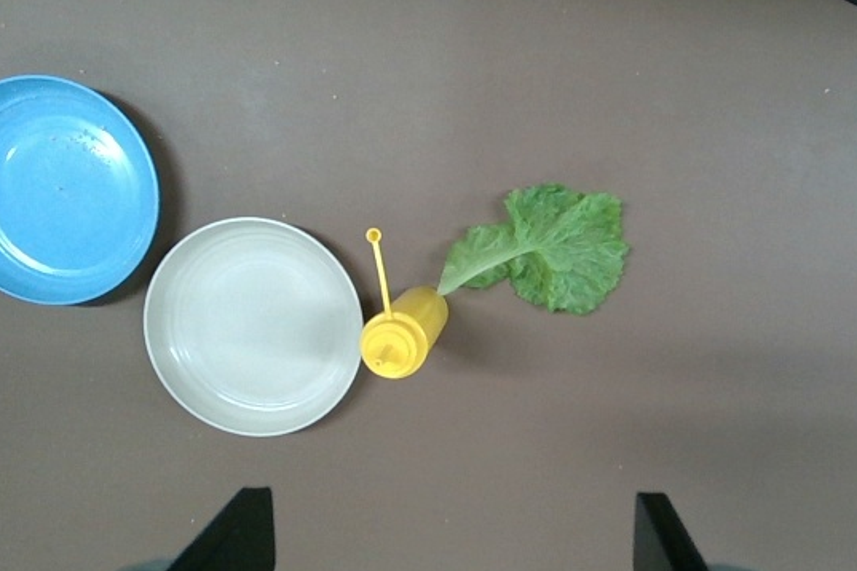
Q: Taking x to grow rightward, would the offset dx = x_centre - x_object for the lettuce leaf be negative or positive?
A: negative
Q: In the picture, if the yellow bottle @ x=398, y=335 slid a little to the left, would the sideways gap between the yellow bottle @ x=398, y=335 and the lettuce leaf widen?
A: yes
